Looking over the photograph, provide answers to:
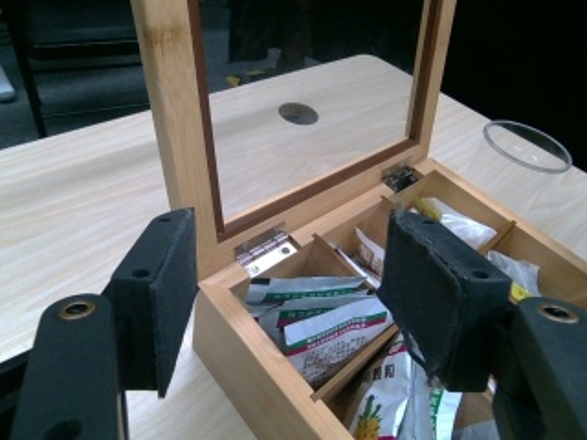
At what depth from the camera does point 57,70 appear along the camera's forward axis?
1529 mm

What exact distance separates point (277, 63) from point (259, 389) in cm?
16.3

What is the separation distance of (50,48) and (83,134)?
2.492 feet

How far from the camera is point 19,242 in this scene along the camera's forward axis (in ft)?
0.92

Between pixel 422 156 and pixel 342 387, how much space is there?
197 mm

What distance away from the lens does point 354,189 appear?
0.28 metres

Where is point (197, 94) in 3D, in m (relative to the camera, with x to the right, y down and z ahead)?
(-0.041, -0.054, 0.167)

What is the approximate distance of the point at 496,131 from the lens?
0.36 meters

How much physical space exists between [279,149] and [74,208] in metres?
0.20

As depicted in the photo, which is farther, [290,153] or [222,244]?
[290,153]

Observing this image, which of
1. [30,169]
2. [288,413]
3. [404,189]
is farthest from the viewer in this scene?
[30,169]

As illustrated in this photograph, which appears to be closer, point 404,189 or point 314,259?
point 314,259

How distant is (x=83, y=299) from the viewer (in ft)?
0.22

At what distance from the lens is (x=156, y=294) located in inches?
2.76

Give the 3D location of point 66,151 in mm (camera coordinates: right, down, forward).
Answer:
(-215, -65, 360)

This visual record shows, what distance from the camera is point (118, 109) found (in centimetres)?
144.4

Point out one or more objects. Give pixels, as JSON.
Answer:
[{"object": "clear round ring", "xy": [527, 143]}]

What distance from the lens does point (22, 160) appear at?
13.38 inches
